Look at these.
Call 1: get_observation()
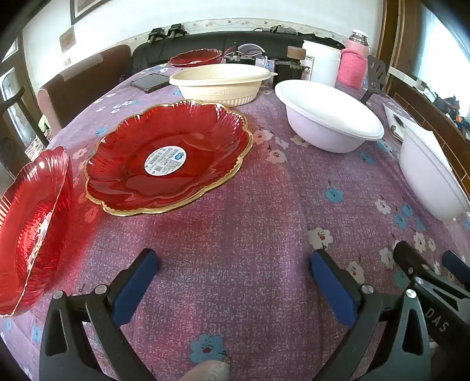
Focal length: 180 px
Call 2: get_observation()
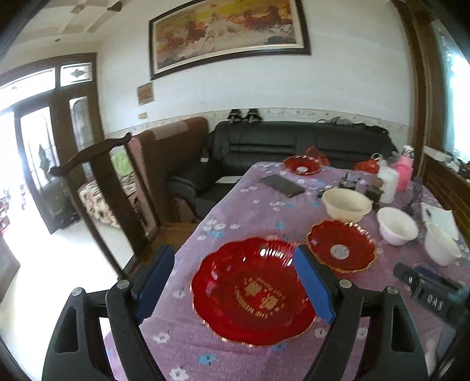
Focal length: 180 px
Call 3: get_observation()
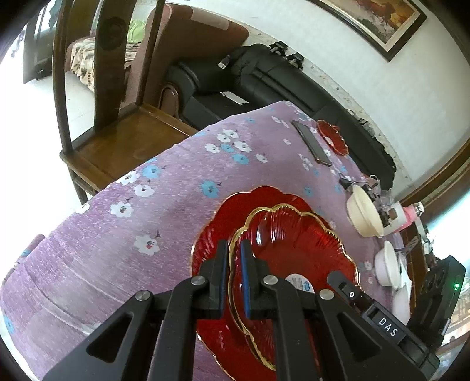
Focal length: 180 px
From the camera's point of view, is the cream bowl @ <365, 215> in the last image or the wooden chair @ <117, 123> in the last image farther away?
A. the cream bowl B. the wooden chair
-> B
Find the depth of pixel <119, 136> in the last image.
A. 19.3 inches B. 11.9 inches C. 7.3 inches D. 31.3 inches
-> A
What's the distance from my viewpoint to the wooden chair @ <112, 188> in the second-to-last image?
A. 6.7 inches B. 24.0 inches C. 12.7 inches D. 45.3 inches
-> B
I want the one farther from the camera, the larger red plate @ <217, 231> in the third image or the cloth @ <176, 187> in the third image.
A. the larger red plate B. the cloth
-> B
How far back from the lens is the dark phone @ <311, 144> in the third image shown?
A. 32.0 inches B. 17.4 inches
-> B
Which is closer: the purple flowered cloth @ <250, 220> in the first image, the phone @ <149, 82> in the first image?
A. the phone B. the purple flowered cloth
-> B
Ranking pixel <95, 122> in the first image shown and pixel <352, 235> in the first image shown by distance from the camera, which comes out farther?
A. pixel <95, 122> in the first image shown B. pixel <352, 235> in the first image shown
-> A
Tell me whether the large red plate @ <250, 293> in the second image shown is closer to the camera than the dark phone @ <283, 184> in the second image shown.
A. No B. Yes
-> B
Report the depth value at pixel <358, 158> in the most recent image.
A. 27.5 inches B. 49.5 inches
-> B
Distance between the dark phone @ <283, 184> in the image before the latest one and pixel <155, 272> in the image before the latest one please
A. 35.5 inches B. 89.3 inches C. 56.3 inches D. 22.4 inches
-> D
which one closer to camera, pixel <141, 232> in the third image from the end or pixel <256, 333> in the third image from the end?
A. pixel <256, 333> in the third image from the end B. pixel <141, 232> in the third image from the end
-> A
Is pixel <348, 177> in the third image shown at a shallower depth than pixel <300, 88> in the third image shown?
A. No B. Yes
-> B
